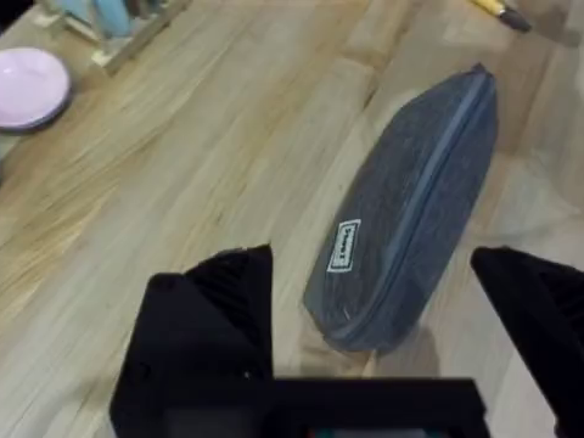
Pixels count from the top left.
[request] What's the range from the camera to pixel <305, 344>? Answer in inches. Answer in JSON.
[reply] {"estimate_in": 12.2}
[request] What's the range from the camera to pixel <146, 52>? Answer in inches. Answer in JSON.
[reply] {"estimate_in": 15.6}
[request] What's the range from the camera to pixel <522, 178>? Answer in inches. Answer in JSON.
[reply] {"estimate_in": 15.3}
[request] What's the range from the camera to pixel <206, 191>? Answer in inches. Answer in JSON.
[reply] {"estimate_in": 13.7}
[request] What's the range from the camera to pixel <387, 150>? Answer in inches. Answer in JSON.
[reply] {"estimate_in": 12.2}
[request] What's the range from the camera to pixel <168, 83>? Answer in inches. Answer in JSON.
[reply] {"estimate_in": 15.2}
